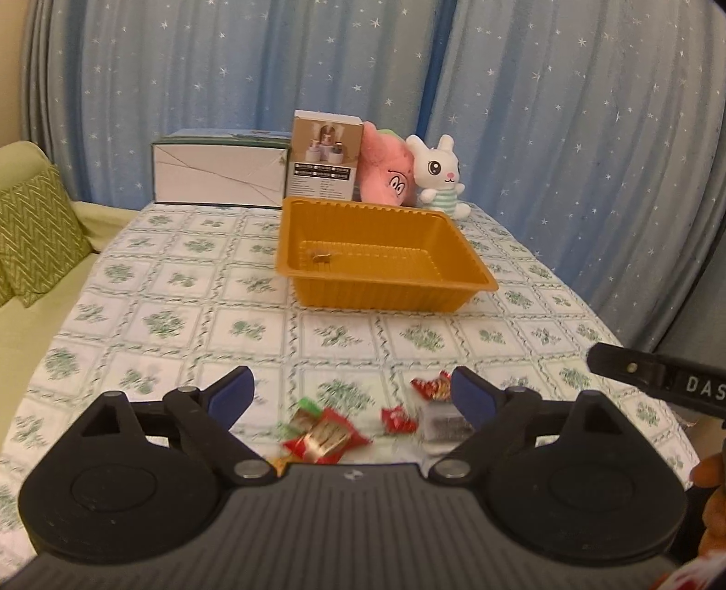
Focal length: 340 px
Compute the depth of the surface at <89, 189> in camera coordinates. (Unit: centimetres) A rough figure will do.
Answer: 97 cm
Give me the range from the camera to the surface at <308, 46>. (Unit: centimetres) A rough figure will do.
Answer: 71 cm
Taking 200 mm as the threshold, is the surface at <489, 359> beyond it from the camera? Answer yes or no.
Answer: yes
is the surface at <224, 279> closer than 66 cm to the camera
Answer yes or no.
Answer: yes
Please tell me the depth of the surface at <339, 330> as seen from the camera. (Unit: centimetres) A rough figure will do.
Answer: 39 cm
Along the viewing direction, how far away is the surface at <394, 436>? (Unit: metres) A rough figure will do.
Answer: 0.28 m
